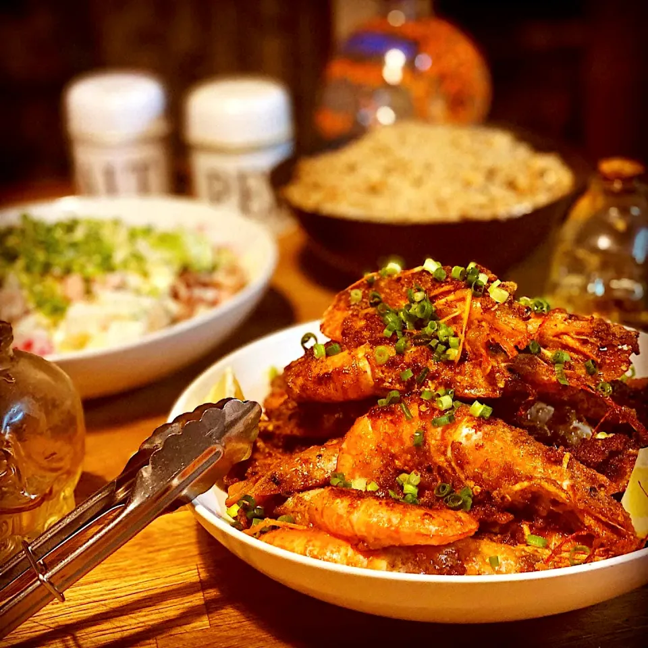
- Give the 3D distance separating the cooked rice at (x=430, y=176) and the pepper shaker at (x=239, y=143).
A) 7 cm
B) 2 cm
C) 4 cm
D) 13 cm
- D
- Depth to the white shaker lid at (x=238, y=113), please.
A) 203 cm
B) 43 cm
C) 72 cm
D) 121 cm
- C
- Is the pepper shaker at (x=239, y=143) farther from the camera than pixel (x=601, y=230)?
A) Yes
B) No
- A
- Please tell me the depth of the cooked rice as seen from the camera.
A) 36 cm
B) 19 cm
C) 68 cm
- C
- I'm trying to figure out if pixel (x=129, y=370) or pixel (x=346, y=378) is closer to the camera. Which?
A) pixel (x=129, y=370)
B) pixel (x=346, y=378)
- B
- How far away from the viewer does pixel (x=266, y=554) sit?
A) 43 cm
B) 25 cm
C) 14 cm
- A
